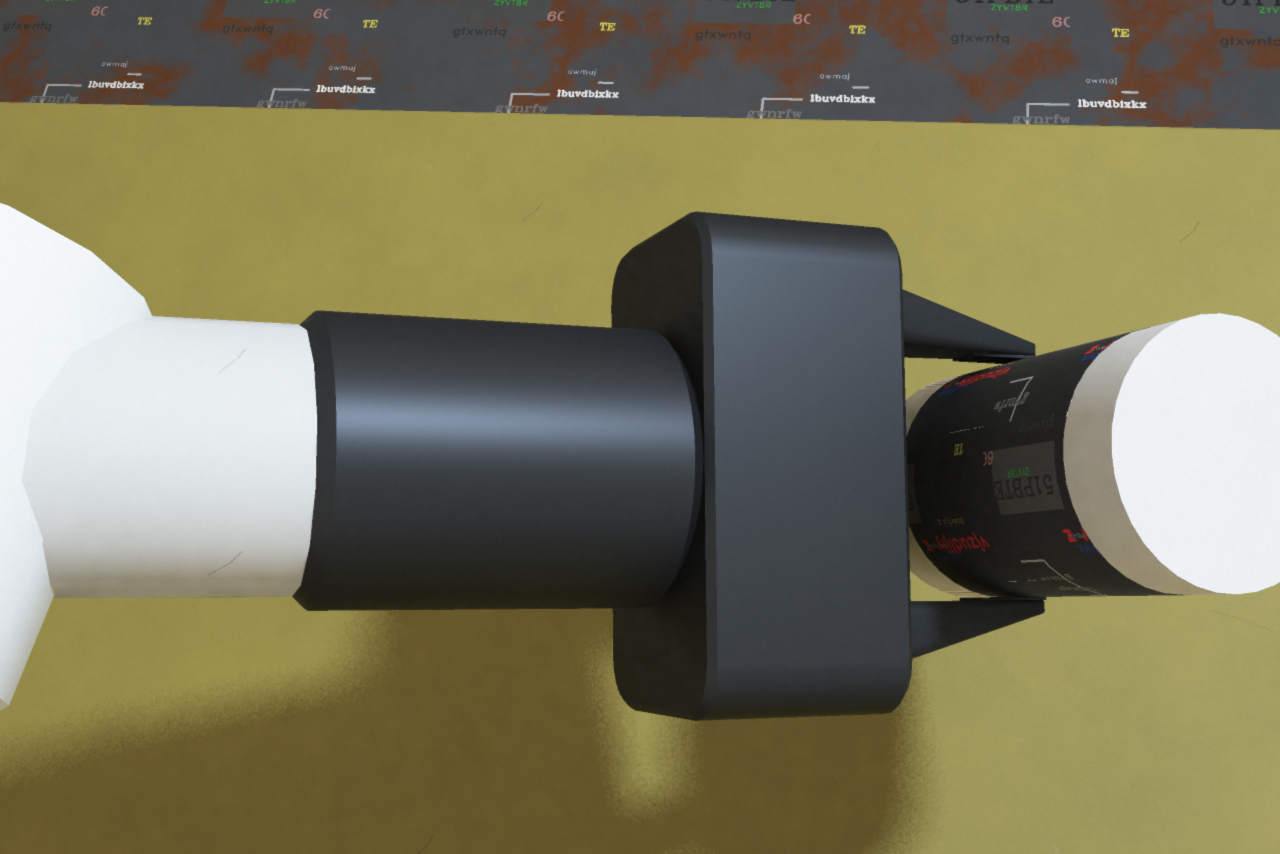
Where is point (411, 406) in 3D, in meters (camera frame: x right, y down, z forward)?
(-0.041, -0.004, 0.286)

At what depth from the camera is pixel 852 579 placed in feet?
1.030

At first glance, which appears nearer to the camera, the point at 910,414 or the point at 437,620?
the point at 910,414

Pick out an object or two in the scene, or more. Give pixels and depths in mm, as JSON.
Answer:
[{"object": "bottle", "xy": [1103, 468], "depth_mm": 297}]

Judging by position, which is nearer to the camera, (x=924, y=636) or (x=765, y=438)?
(x=765, y=438)

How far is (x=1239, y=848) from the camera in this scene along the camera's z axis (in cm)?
41.8

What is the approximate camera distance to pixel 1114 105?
1.423 m

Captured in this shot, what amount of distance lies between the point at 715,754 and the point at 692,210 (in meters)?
0.184

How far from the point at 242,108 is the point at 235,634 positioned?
0.661 ft

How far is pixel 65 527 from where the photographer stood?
269 mm

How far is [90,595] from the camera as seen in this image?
0.946ft

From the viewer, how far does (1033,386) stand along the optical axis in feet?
1.074

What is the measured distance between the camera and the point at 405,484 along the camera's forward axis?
0.284 meters

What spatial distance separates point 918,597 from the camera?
0.460 metres

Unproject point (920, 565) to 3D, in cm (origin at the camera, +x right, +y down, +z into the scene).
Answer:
(6.6, 3.3, 37.3)

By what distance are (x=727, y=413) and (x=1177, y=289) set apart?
0.794 ft

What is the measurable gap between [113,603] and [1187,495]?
33.3 centimetres

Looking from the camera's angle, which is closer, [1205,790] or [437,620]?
[1205,790]
